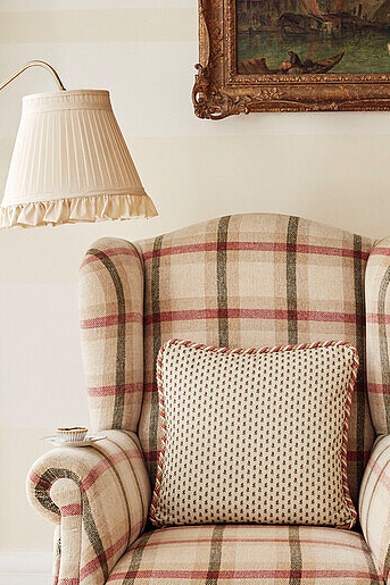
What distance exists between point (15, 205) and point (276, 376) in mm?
687

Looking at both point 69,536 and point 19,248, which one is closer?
point 69,536

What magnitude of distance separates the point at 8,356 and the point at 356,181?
107 cm

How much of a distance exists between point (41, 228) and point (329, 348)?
3.19 feet

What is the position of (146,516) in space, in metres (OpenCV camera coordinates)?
(-0.11, 0.50, 2.59)

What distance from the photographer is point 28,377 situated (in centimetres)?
317

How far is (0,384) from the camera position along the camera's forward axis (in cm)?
318

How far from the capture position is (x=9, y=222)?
247 cm

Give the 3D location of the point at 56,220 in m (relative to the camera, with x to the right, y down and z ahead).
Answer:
(-0.30, -0.16, 2.50)

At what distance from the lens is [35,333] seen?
3.17m

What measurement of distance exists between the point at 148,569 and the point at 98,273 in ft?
2.38

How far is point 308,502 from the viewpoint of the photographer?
2.49 m

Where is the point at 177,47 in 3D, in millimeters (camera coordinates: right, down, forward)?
(-47, -669, 3059)

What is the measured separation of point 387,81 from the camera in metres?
2.97

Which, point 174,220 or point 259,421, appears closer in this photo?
point 259,421

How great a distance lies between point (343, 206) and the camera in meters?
3.06

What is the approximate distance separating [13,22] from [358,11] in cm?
94

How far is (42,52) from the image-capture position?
3093 mm

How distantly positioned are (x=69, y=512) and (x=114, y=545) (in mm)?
130

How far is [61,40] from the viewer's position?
10.1ft

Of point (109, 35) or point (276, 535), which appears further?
point (109, 35)
